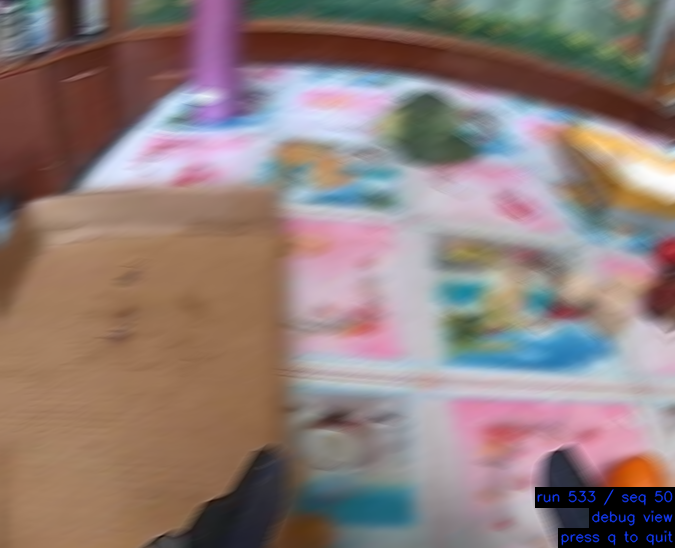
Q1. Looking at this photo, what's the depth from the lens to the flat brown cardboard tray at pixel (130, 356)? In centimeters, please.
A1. 22.4 cm, roughly.

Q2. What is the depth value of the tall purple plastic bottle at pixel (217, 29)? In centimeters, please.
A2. About 41.6 cm from the camera.

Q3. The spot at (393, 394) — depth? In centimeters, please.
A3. That's 22.2 cm.

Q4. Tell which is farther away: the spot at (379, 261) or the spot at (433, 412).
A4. The spot at (379, 261) is more distant.

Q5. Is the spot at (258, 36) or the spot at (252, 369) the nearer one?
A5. The spot at (252, 369) is nearer.

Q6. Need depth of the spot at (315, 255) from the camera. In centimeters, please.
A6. Roughly 30.6 cm.

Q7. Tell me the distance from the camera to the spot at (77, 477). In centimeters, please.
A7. Somewhere near 16.8 cm.

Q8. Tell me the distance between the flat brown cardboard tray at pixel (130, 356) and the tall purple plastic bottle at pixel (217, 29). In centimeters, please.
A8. Around 36.3 cm, point to point.

